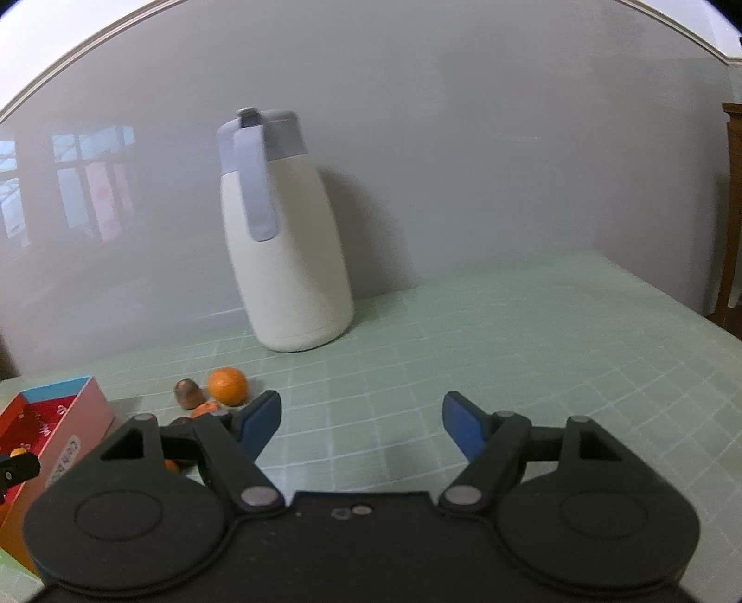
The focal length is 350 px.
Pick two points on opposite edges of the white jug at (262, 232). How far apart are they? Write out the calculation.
Physical span ≈ 12.5 cm
Opposite edges: (225, 243), (333, 213)
Apparent span = sqrt((333 - 225)^2 + (243 - 213)^2) = 112 px
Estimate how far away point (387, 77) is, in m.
0.39
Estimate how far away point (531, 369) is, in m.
0.29
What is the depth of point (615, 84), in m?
0.39
